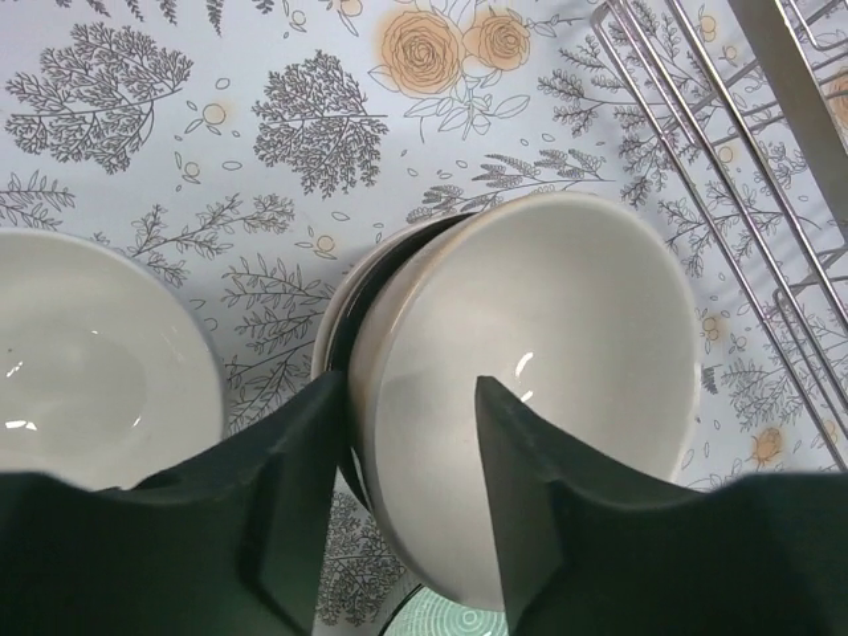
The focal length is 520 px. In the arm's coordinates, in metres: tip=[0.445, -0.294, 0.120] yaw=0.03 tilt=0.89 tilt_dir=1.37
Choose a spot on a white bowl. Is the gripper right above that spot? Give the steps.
White bowl: pixel (551, 294)
Where the gripper would land: (402, 382)
Gap right in the picture ~ 0.051 m
Gap up in the picture ~ 0.026 m
Picture right, in the arm's axes = (cos(yaw), sin(yaw)) = (cos(0.03), sin(0.03)) = (1.000, 0.030)
Picture up, in the arm's axes = (-sin(yaw), cos(yaw)) = (-0.030, 1.000)
Move = gap right * picture right + gap up * picture up = 0.051 * (1.000, 0.030) + 0.026 * (-0.030, 1.000) = (0.050, 0.028) m
Goal = tip + move = (0.445, -0.294) + (0.050, 0.028) = (0.495, -0.266) m
Distance to move = sqrt(0.050**2 + 0.028**2) = 0.057 m
Lined up (within 0.02 m)? 0.057 >= 0.02, so no
